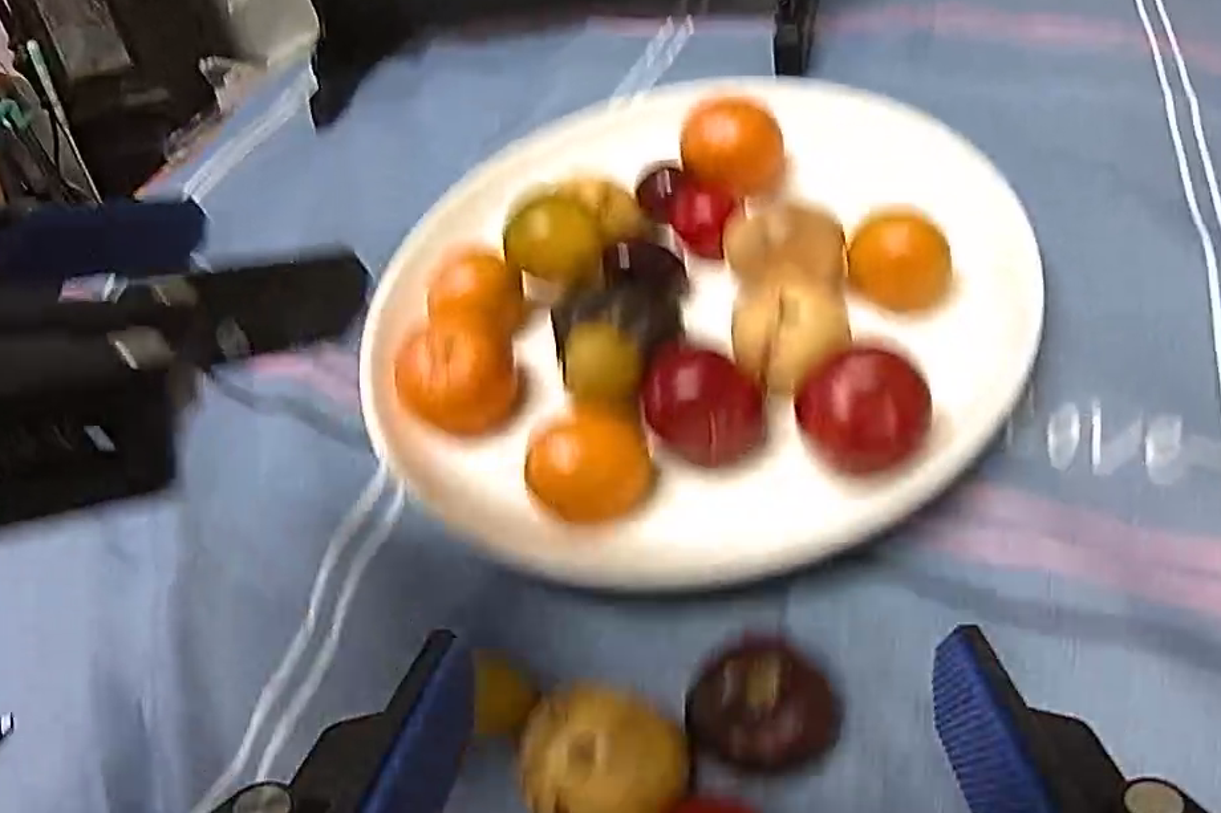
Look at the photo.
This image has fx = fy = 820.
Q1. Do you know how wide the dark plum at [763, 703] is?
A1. approximately 4.2 centimeters

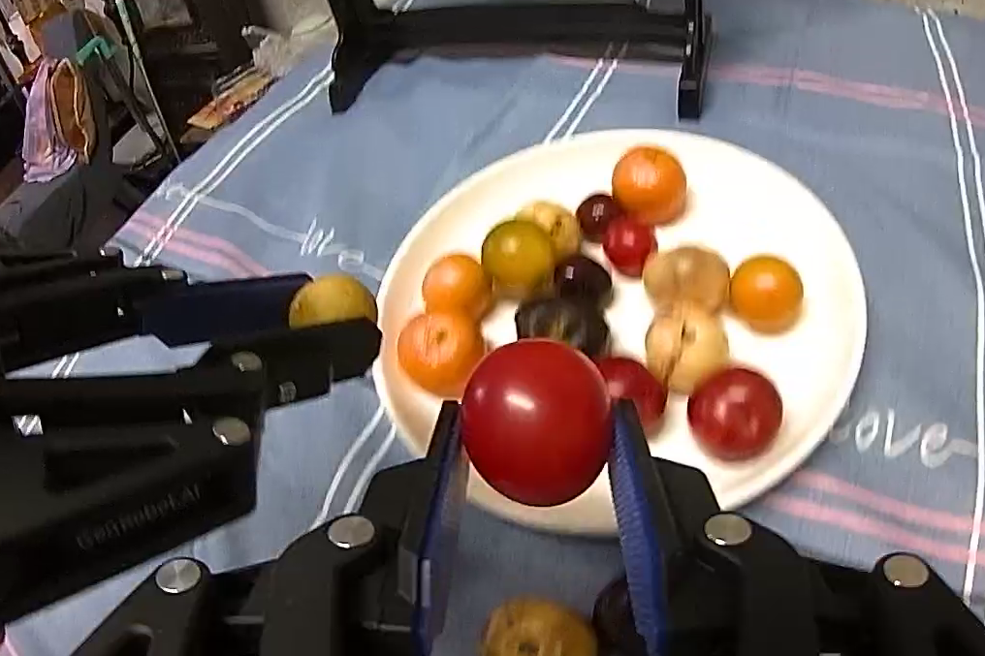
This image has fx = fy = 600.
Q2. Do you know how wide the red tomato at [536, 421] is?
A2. approximately 2.7 centimeters

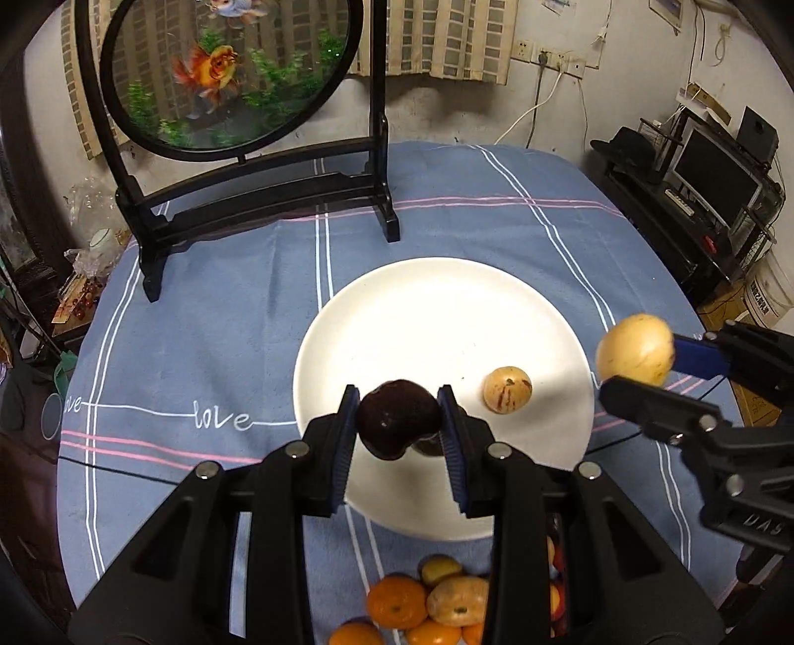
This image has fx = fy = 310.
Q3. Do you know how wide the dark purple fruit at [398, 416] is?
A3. approximately 3.2 centimeters

